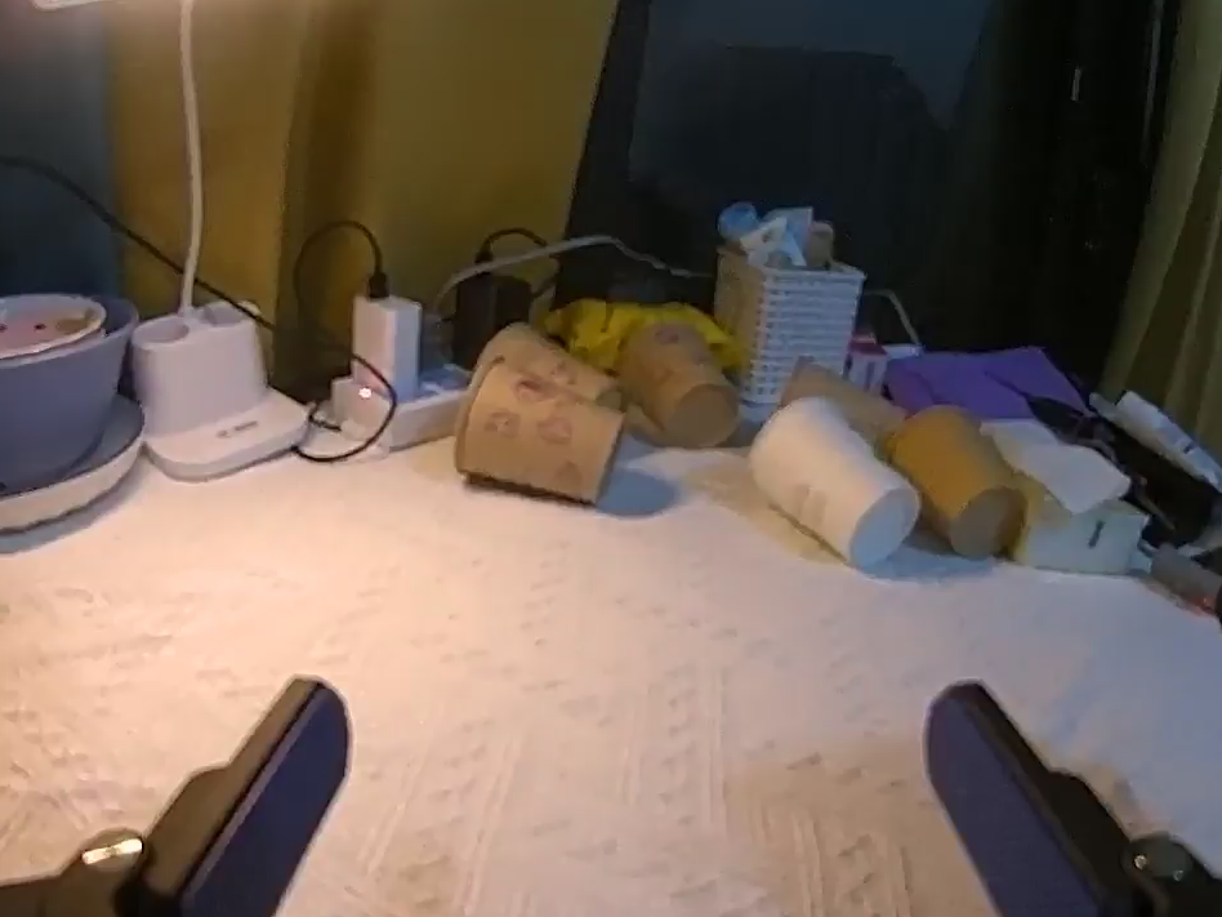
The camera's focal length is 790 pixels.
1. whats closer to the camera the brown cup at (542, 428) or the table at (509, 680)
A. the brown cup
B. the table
B. the table
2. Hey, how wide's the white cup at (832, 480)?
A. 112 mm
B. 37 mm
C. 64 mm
C. 64 mm
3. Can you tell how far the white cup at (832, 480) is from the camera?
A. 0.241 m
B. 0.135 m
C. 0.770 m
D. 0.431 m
D. 0.431 m
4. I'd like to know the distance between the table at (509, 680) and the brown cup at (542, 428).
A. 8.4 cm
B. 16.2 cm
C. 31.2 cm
B. 16.2 cm
